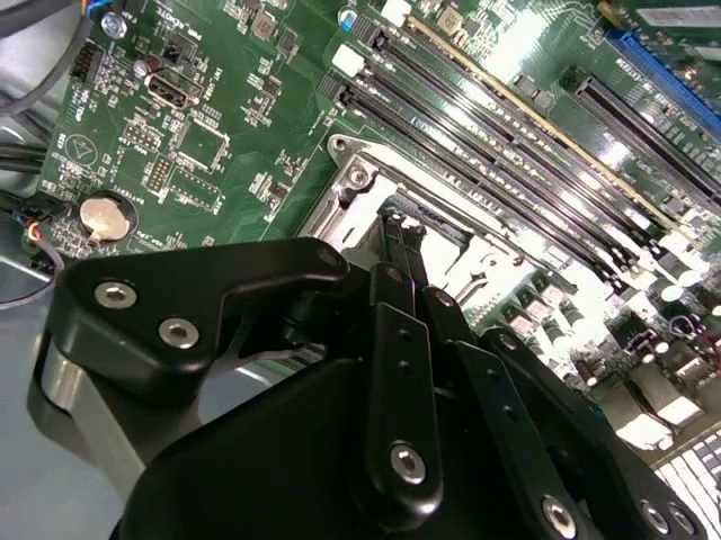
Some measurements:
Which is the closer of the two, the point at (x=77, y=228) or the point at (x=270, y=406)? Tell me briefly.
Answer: That's the point at (x=270, y=406).
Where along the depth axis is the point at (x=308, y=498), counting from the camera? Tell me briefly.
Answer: Around 61 millimetres.
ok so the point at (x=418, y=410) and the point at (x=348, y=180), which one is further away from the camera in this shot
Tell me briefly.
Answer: The point at (x=348, y=180) is deeper.
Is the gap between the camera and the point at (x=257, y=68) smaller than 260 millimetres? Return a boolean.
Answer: True
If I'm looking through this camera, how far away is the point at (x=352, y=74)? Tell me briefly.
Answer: 146 millimetres or so.
